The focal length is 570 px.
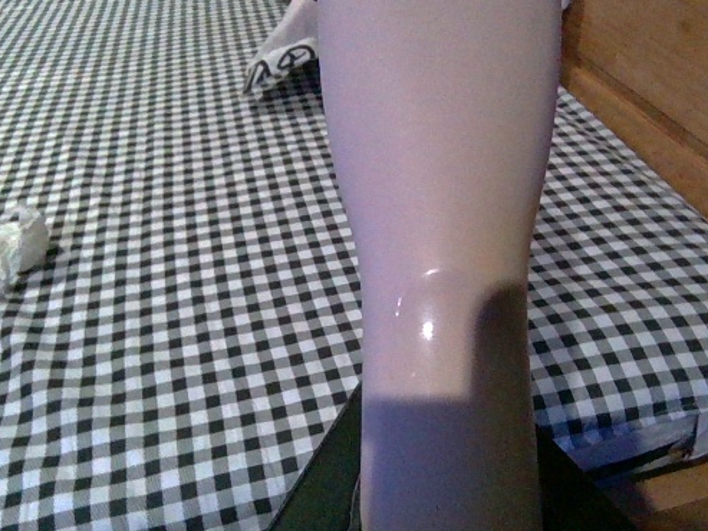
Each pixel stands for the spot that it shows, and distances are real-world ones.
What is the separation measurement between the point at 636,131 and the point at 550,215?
18.9 cm

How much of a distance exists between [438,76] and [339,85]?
0.018m

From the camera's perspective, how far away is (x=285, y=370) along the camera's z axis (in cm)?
42.3

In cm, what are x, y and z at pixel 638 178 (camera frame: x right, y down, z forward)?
(29.6, -9.0, 58.2)

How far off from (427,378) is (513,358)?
0.040 feet

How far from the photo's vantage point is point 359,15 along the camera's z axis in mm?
91

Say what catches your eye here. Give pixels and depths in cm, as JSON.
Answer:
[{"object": "pale brush handle", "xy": [443, 210], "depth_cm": 7.9}]

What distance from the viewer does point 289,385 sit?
41.3 centimetres

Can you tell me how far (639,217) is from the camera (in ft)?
1.757

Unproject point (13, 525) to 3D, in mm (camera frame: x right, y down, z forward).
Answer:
(-208, 160, 353)

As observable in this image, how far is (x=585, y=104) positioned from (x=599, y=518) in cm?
73.4

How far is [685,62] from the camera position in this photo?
0.552 m

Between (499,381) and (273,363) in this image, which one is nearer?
(499,381)

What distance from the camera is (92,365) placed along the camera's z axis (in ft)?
1.441

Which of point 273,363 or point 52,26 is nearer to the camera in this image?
point 273,363

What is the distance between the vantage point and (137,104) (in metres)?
0.763

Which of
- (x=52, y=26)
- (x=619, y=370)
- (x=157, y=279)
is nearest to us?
(x=619, y=370)

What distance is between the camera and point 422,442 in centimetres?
6.9
